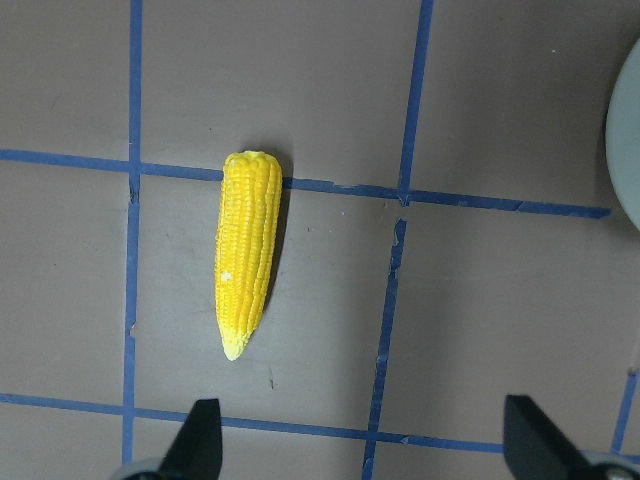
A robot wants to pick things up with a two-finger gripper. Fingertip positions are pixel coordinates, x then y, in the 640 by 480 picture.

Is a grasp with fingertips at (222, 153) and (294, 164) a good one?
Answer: No

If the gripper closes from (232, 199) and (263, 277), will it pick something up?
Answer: No

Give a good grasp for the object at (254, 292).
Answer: [[208, 254], [284, 264]]

